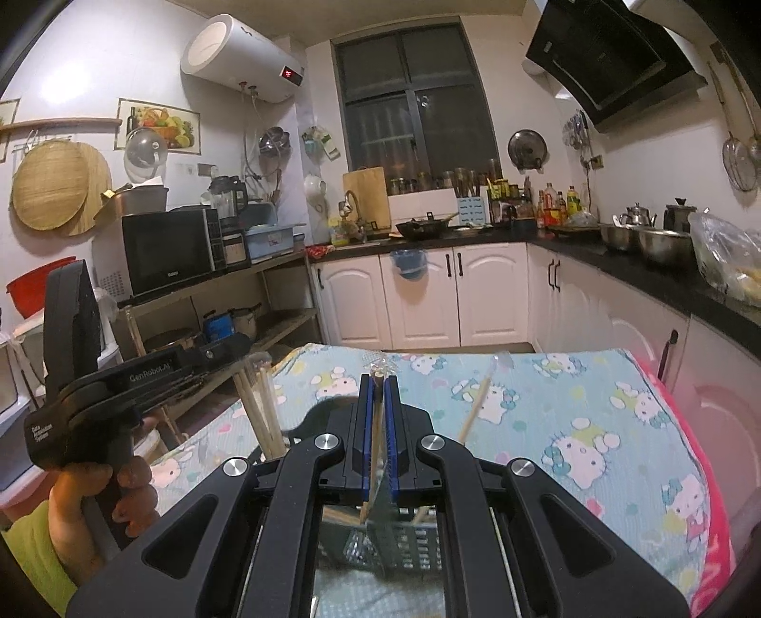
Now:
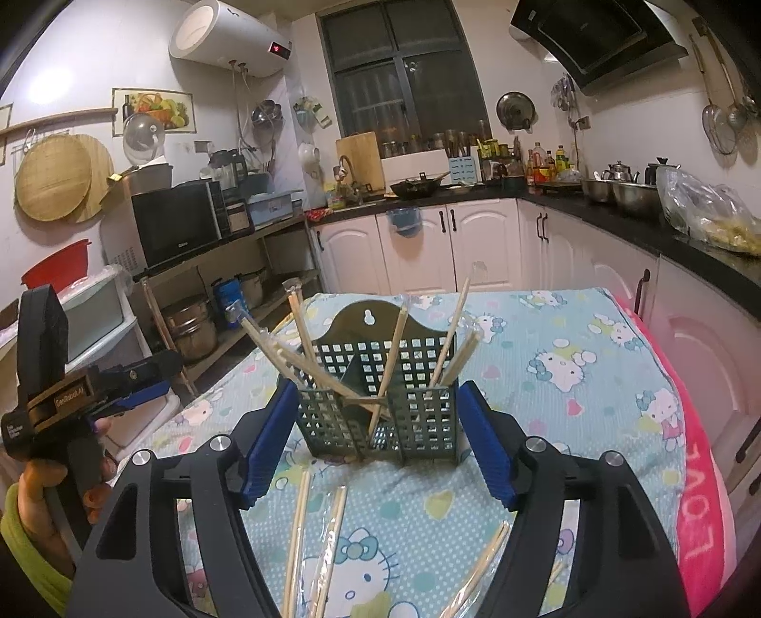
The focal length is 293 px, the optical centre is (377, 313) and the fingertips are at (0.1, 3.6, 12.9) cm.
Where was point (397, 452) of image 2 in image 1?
[380, 567]
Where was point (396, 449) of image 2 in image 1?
[379, 564]
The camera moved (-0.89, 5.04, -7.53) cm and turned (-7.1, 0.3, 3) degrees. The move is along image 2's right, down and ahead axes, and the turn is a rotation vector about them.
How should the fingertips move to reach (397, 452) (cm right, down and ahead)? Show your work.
In image 1: (380, 567)
Lens distortion: too large to triangulate
Estimated depth ≈ 28.8 cm
Right of the camera ≈ 2.1 cm
Down from the camera ≈ 15.0 cm
Offset = (right, down, depth) − fingertips = (2.1, 15.0, 28.8) − (0.1, 3.6, 12.9) = (2.0, 11.4, 15.9) cm
If I closed now, would that point be between the fingertips? no
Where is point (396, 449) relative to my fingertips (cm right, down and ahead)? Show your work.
In image 1: (379, 564)
Lens distortion: too large to triangulate
Estimated depth ≈ 28.6 cm
Right of the camera ≈ 2.0 cm
Down from the camera ≈ 14.4 cm
Offset = (right, down, depth) − fingertips = (2.0, 14.4, 28.6) − (0.1, 3.6, 12.9) = (1.9, 10.8, 15.7) cm
If I closed now, would that point be between the fingertips? no
